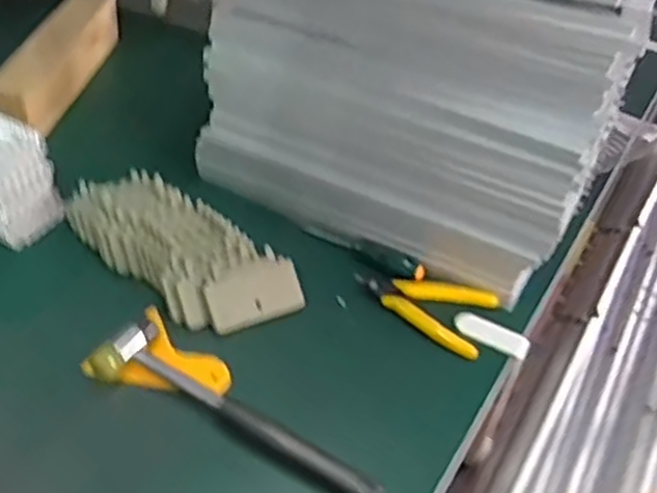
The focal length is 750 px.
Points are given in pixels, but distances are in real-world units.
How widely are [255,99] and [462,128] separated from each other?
19.1 cm

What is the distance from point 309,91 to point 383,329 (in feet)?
0.708

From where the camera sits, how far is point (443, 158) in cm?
63.5

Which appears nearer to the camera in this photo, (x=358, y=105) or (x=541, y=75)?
(x=541, y=75)

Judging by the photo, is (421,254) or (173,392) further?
(421,254)

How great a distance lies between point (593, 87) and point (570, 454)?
420mm

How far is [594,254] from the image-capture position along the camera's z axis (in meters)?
1.053

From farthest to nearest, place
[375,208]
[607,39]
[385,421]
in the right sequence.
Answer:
[375,208] > [385,421] > [607,39]

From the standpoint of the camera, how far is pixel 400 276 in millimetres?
688

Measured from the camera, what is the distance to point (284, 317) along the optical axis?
0.641 meters

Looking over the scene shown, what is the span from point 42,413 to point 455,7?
43.3cm

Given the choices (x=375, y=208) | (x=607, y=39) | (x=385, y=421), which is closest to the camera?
(x=607, y=39)

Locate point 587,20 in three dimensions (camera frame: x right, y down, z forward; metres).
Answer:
(0.176, -0.154, 0.546)

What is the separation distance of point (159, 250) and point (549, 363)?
0.466 metres

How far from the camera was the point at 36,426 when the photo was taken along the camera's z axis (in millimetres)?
542

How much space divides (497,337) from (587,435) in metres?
0.258

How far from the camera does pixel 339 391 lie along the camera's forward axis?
61.2 centimetres

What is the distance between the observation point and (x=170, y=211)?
0.671 m

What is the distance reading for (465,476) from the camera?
711 mm

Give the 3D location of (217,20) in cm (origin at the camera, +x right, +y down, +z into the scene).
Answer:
(-9.9, -19.9, 66.8)

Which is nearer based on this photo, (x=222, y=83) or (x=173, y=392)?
(x=173, y=392)

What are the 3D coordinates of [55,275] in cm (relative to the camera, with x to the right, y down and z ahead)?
(-24.0, 2.5, 63.8)

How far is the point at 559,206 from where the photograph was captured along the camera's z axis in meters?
0.611
